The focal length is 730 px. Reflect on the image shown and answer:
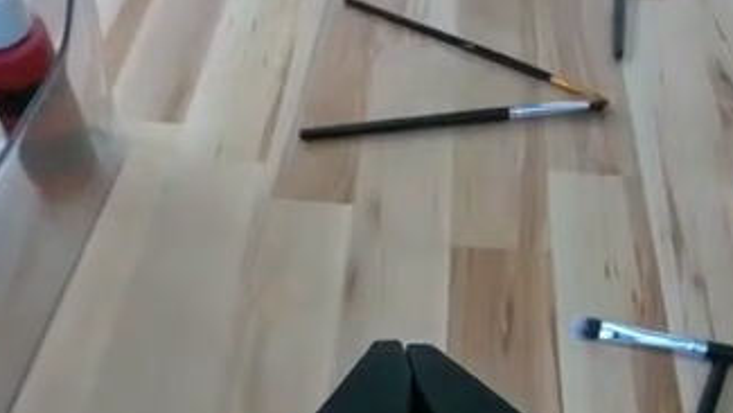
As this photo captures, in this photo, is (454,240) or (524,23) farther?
(524,23)

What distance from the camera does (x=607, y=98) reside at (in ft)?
1.26

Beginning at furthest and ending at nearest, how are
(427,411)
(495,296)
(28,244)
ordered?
(495,296), (28,244), (427,411)

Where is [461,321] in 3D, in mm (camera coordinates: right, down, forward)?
(38, 47, 295)

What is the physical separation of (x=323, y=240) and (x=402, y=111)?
3.59 inches

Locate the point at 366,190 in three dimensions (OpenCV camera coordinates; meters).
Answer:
(0.000, -0.007, 0.341)

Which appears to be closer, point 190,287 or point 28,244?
point 28,244

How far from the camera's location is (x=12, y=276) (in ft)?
1.01

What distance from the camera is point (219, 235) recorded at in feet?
1.06

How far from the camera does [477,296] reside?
11.93 inches

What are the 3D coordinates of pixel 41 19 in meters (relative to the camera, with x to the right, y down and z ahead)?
(-0.136, -0.078, 0.305)

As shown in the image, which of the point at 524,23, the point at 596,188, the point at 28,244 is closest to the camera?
the point at 28,244

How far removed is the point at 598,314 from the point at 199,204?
0.18 m

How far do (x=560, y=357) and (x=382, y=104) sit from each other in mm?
161

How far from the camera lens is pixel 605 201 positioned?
0.34 m

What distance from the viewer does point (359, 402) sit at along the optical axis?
8.2 centimetres

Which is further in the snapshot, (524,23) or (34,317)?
(524,23)

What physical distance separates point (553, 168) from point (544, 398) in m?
0.12

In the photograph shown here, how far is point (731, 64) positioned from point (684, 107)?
48 mm

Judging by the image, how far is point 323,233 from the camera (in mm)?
324

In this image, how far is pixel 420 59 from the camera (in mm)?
403

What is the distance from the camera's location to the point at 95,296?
0.30 metres
